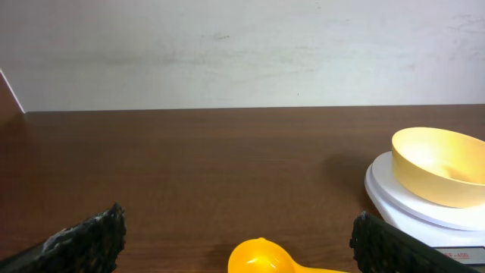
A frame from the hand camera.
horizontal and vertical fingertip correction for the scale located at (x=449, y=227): 22.7 cm right, 13.6 cm down
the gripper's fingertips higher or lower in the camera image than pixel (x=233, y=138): lower
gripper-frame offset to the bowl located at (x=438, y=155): 27.1 cm right, 10.0 cm down, 22.2 cm forward
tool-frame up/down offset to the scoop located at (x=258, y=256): 14.3 cm down
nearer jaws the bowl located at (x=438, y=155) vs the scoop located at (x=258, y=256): the scoop
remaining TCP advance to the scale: 12.7 cm
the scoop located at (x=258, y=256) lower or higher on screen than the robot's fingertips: lower
